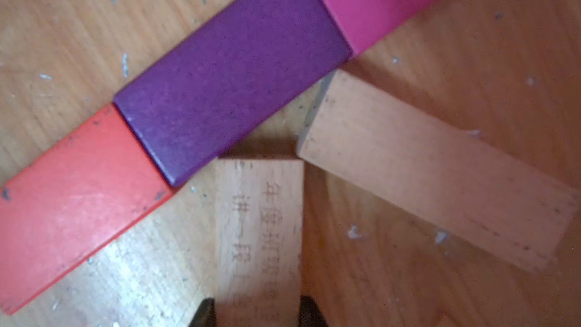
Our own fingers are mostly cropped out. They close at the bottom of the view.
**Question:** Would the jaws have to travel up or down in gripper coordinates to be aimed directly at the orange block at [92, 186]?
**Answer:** Up

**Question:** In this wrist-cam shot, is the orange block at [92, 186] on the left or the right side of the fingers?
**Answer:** Left

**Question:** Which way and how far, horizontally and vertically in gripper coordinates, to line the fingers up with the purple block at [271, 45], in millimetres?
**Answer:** 3 millimetres to the right, then 74 millimetres up

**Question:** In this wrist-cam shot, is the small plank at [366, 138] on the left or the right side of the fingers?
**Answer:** Right

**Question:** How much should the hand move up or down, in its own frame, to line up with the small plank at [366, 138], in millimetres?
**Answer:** 53 millimetres up

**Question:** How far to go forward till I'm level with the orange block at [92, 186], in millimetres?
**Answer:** 6 millimetres

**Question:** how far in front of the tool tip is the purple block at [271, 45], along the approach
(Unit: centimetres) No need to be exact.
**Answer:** 2 centimetres

